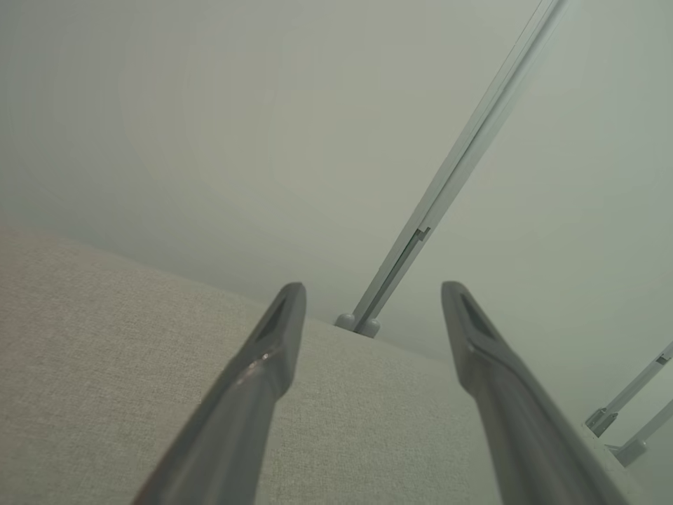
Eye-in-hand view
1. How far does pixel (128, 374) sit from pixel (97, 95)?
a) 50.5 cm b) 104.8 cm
a
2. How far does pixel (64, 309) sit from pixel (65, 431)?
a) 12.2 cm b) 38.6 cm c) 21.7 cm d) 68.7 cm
a
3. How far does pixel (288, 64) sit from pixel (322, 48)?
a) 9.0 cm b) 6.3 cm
b
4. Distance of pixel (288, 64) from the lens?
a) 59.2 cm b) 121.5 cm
a
